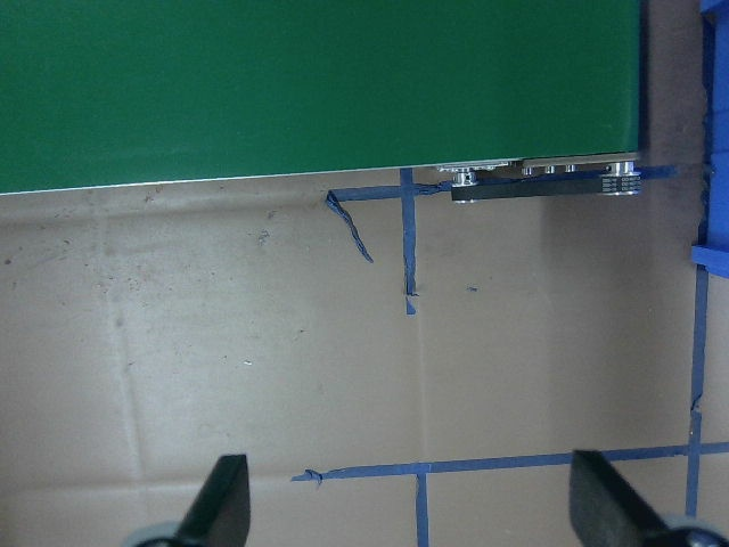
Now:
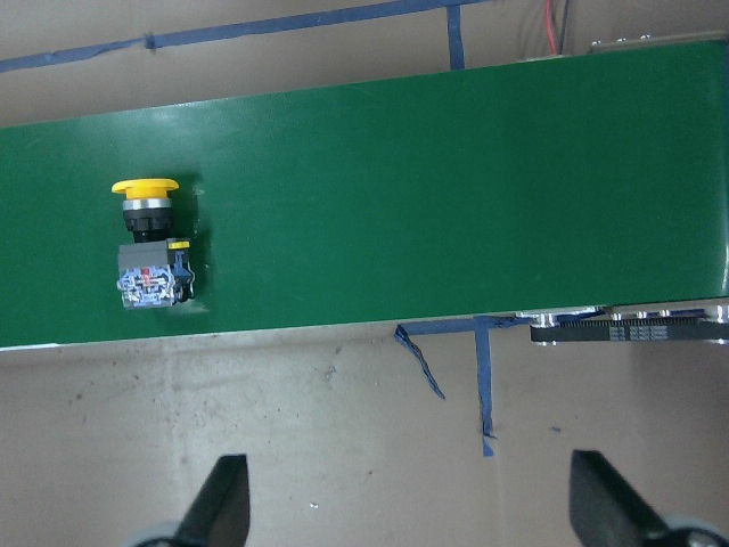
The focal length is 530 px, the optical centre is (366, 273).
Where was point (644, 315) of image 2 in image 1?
[551, 169]
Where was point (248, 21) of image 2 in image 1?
out of view
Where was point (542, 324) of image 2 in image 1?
[462, 182]
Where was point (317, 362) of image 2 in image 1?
[250, 227]
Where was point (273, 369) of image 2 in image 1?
[207, 234]
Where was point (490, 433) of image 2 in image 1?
[413, 293]
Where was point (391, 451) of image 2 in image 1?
[321, 311]
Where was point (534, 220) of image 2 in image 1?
[456, 75]
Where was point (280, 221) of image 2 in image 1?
[209, 69]
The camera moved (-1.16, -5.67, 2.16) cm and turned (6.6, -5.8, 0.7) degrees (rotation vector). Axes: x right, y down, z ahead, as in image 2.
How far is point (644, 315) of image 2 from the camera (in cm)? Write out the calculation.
Match in image 1: (551, 169)
Lens distortion: small
Without the rotation = (551, 169) rotated by (-6.6, 5.8, -0.7) degrees = (609, 226)
Disparity in y = 226 - 315 = -89 px
Pixels from centre = 226 - 273 = -47 px
Depth = (focal length * move down - pixels from centre * move ahead) / disparity = (530 * (-5.67) - (-47) * 2.16) / (-89) = (-3005.1 - (-101.52)) / (-89) = -2903.58 / (-89) = 32.6 cm
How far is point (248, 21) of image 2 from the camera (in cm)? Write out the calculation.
Match in image 1: out of view, so can't triangulate
Estimated depth ≈ 40.6 cm
